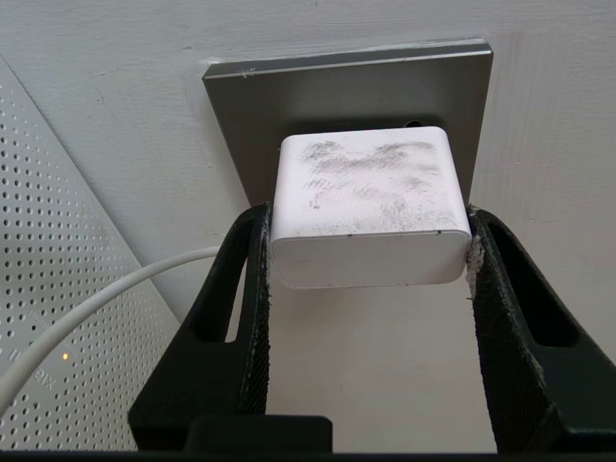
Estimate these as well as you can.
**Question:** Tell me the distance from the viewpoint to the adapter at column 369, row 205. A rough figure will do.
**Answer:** 119 mm

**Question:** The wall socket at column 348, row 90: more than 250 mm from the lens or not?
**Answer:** Nope

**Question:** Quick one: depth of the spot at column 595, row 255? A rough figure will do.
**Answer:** 188 mm

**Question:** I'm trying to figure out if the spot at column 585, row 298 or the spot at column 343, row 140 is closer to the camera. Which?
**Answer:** The spot at column 343, row 140

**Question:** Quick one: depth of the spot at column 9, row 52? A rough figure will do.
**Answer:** 138 mm

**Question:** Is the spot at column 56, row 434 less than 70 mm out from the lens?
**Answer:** Nope

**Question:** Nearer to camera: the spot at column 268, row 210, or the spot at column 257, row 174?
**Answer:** The spot at column 268, row 210

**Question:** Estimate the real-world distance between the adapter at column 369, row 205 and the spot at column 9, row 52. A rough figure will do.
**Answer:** 124 mm

